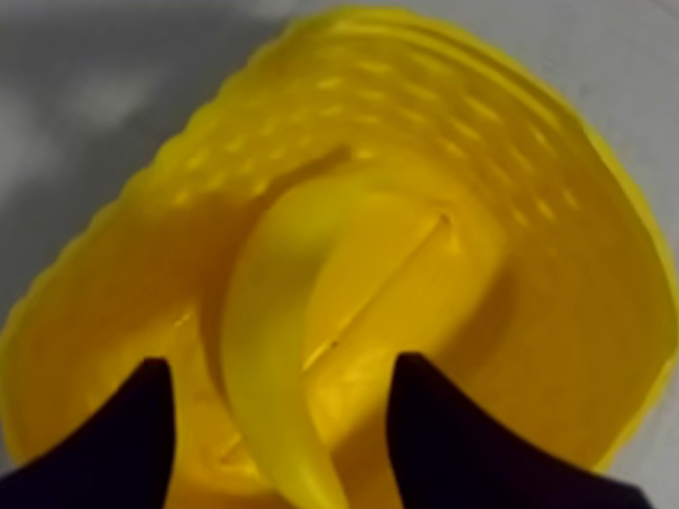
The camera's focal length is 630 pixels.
Prompt: Tell me the distance from the viewpoint to the yellow basket @ (587,227).
Response: About 9.5 inches.

Prompt: How much distance separates the camera from the point at (668,39)?
Response: 13.3 inches or so.

Prompt: Is the point at (600,333) more in the foreground than the point at (653,451)? Write 1 for yes and 0 for no.
Response: 1

Prompt: How much distance separates the camera from the point at (267,26)?
Response: Around 12.3 inches.

Prompt: What depth would a depth sensor at the camera report for the point at (413,214)?
Response: I'd say 11.7 inches.

Prompt: How far does the point at (206,84) lie from the point of view of this shot?
Response: It's about 12.1 inches away.

